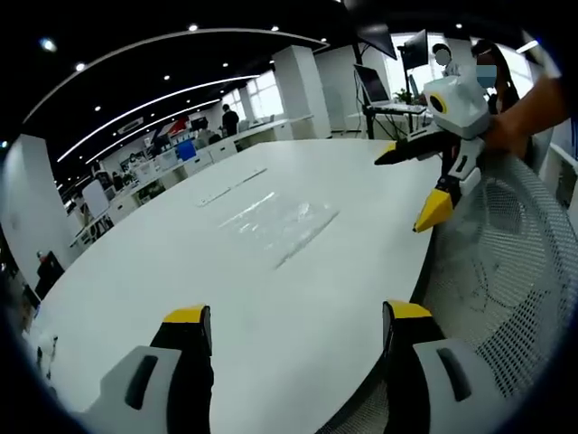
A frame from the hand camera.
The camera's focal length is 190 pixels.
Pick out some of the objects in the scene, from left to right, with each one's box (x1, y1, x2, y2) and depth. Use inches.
- blue box: [177, 139, 196, 161]; 86.4 in
- black computer monitor: [191, 117, 208, 131]; 186.5 in
- clear plastic bag: [219, 192, 339, 269]; 14.4 in
- black computer monitor: [354, 64, 389, 103]; 30.9 in

